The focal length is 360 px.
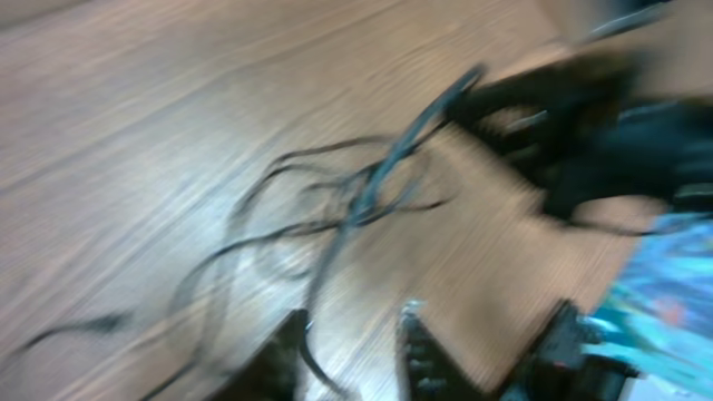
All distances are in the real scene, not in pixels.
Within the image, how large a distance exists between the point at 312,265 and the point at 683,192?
38.0 centimetres

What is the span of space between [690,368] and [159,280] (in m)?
1.356

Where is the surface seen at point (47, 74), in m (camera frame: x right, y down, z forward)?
(-0.357, -0.146, 0.413)

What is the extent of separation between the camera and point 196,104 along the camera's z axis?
46.5 cm

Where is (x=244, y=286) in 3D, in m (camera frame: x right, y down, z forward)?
(-0.137, 0.104, 0.438)

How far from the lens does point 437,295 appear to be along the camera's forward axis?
1.728 feet

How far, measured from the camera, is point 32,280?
0.368 metres

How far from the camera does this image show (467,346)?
20.73 inches

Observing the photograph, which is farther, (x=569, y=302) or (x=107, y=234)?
(x=569, y=302)

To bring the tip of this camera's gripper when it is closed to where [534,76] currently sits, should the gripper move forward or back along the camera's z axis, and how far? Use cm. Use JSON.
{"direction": "forward", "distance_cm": 11.1}

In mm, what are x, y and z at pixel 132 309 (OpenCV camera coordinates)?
(-247, 118, 392)

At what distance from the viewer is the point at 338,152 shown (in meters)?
0.521

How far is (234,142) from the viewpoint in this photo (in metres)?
0.471

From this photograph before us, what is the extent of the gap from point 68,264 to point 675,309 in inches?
51.30

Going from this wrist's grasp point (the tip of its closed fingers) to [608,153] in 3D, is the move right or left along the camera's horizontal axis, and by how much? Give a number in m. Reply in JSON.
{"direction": "right", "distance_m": 0.125}

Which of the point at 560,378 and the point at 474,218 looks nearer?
the point at 560,378

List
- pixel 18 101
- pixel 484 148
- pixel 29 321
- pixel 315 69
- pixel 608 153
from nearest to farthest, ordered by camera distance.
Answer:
pixel 608 153 < pixel 484 148 < pixel 29 321 < pixel 18 101 < pixel 315 69

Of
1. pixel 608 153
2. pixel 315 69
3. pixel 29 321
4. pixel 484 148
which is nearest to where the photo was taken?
pixel 608 153

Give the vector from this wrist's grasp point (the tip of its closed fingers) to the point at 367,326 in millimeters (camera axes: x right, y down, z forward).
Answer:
(14, 133, 385)

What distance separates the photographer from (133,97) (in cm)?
44.0

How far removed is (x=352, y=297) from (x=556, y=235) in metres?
0.395

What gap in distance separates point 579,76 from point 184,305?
428 millimetres

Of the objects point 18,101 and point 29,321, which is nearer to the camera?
point 29,321

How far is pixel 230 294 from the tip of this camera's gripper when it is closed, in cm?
37.6

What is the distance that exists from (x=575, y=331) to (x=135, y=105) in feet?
2.335

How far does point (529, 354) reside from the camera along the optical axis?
552mm

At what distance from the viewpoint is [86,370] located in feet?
1.205
